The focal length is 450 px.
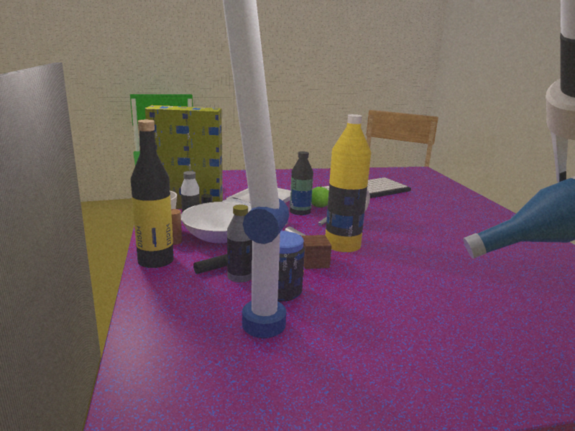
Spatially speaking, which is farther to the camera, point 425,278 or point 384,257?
point 384,257

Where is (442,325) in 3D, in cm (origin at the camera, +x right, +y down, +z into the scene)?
(27.4, 19.5, 79.8)

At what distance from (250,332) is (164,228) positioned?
31.8 cm

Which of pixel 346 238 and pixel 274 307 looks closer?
pixel 274 307

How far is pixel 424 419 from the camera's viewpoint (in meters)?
0.595

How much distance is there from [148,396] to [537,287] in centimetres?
78.6

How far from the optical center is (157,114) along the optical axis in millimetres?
1184

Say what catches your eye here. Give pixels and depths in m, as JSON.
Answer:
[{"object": "bottle", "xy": [348, 187], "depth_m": 1.004}, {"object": "box", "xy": [190, 146], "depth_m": 1.214}, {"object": "bowl", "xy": [209, 220], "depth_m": 1.163}]

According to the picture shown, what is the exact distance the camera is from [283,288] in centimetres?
83.3

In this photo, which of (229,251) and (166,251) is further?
(166,251)

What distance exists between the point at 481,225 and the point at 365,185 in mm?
446

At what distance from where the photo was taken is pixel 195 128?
1.197 m

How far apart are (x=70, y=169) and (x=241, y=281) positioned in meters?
0.904

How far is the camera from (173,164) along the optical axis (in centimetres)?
123.2

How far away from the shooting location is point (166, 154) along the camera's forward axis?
4.008ft

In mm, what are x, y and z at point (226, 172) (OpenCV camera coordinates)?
(-222, -159, 1652)

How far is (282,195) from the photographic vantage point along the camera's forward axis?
4.672 ft

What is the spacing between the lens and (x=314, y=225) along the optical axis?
47.61 inches
